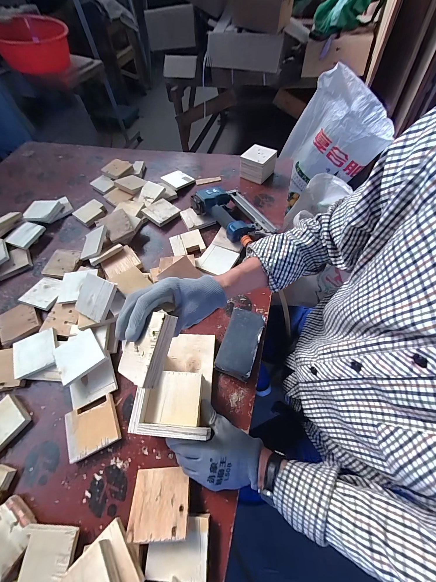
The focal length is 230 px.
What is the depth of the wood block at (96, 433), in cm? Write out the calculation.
Endpoints: (111, 394), (70, 464)
Physical size ≈ 15.6 cm
Apparent size = sqrt((111 - 70)^2 + (464 - 394)^2) = 81 px
Depth = focal length * physical size / apparent size = 230 * 15.6 / 81 = 44.3 cm
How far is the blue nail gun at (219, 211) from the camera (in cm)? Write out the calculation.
Endpoints: (201, 189), (261, 237)
Physical size ≈ 22.9 cm
Apparent size = sqrt((261 - 201)^2 + (237 - 189)^2) = 77 px
Depth = focal length * physical size / apparent size = 230 * 22.9 / 77 = 68.4 cm
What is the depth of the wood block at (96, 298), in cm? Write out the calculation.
Endpoints: (104, 279), (87, 318)
Physical size ≈ 9.7 cm
Apparent size = sqrt((104 - 87)^2 + (318 - 279)^2) = 43 px
Depth = focal length * physical size / apparent size = 230 * 9.7 / 43 = 51.9 cm
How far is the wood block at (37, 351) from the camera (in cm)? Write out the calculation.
Endpoints: (52, 328), (14, 378)
Physical size ≈ 14.0 cm
Apparent size = sqrt((52 - 14)^2 + (378 - 328)^2) = 63 px
Depth = focal length * physical size / apparent size = 230 * 14.0 / 63 = 51.1 cm
